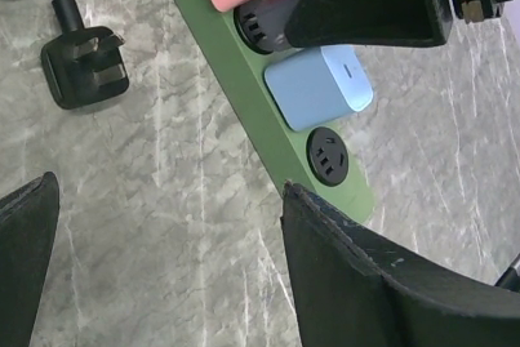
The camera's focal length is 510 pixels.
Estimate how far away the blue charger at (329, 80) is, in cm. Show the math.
True size ~ 4.9 cm
Edge pixels: (275, 100), (363, 69)
Size in pixels = sqrt((363 - 275)**2 + (100 - 69)**2) = 93 px
Distance from the camera = focal length * true size / size in pixels = 510 * 4.9 / 93 = 26.9 cm
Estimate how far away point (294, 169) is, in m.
0.298
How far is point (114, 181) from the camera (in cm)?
25.1
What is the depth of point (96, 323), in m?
0.229
